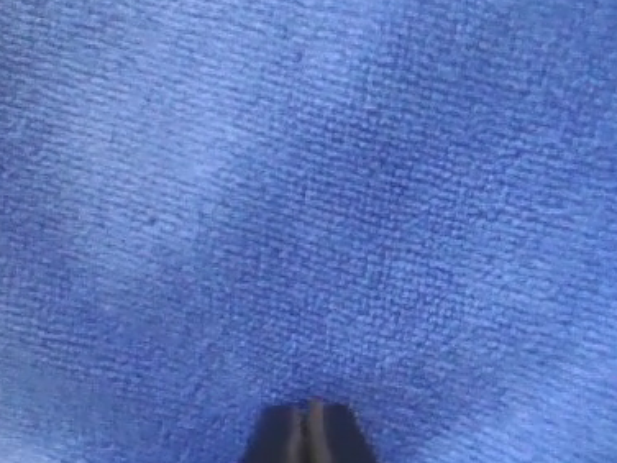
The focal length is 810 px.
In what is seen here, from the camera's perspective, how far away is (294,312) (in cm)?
11.3

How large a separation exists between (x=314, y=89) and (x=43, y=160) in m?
0.039

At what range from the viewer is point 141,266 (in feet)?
0.369

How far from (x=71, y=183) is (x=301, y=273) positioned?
34 mm

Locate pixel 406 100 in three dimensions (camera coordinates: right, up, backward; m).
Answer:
(0.013, 0.017, -0.109)

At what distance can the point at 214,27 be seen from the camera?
0.361 ft

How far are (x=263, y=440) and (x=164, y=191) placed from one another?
0.119 feet

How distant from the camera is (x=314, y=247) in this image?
112 mm

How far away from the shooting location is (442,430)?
0.374ft

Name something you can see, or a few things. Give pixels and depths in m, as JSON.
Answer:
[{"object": "blue towel", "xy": [297, 140], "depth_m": 0.110}]

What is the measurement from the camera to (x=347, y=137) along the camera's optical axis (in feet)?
0.359

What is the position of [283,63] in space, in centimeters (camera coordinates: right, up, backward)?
(-0.3, 2.3, -10.9)

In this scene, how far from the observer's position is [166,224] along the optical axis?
0.366 feet

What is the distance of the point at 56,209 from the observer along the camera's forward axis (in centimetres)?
11.3

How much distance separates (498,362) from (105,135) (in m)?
0.063
